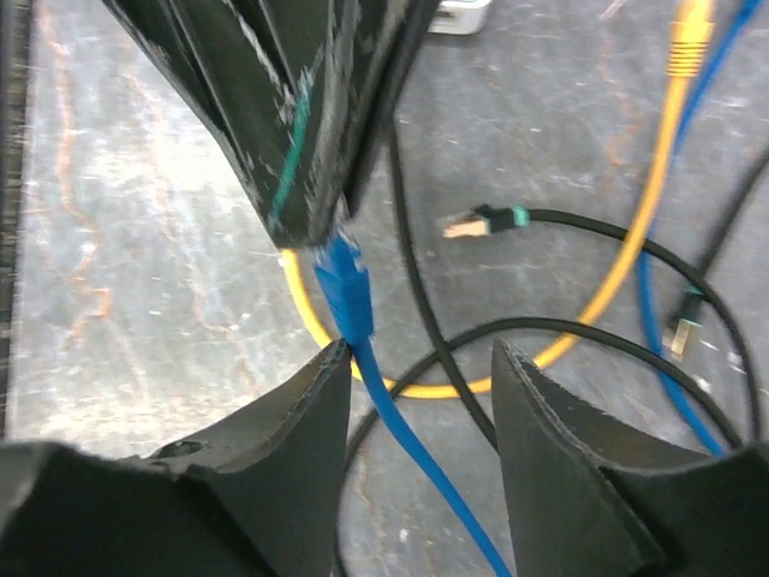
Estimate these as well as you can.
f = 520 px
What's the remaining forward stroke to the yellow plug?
5.7 inches.
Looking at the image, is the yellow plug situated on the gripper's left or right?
Right.
